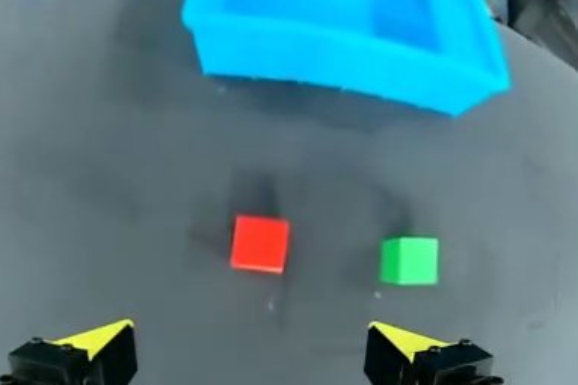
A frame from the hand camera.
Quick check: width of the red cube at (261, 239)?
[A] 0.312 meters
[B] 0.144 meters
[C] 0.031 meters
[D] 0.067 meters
C
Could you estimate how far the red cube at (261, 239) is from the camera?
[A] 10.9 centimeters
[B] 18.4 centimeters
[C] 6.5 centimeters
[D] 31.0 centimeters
B
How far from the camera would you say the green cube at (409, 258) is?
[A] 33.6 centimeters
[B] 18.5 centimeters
B
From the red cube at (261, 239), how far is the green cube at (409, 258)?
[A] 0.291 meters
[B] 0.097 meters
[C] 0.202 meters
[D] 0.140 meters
B
